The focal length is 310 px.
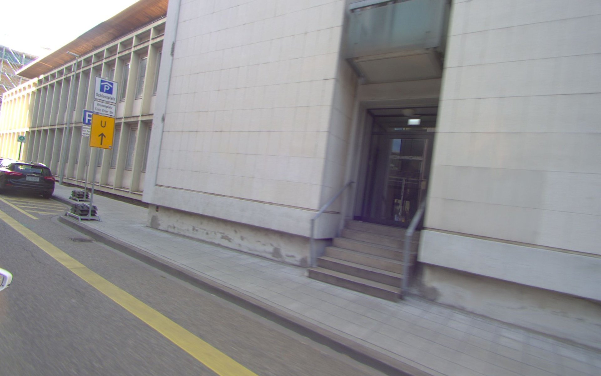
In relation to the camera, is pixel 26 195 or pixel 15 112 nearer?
pixel 26 195

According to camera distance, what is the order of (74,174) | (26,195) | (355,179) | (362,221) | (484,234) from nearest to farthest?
(484,234), (355,179), (362,221), (26,195), (74,174)

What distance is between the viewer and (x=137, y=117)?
15.5m

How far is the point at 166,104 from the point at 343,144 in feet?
17.8

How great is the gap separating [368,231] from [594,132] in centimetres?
381

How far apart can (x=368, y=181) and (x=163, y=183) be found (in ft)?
18.8

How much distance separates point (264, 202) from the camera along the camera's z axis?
6.71 meters

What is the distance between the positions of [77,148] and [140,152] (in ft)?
31.1

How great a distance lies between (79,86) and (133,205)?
1258 cm

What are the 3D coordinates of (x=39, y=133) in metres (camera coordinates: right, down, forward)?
(-23.26, -5.37, 27.42)

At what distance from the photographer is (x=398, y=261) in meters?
5.47

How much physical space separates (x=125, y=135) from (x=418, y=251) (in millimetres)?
16529

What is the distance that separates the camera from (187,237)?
809 centimetres

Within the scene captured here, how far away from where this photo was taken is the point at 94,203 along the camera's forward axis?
13283 millimetres

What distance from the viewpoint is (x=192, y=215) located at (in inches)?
317

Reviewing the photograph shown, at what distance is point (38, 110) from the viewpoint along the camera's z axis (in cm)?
2726

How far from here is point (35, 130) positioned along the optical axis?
27.2m

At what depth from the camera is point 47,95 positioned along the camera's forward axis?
25867 mm

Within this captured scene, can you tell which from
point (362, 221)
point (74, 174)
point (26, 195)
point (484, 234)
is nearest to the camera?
point (484, 234)

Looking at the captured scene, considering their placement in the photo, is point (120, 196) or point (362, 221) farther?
point (120, 196)

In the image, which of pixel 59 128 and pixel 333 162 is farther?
pixel 59 128

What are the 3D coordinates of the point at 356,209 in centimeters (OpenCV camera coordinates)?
(132, 30, 752)

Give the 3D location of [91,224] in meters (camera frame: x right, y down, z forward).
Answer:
(-5.69, 0.74, 8.36)
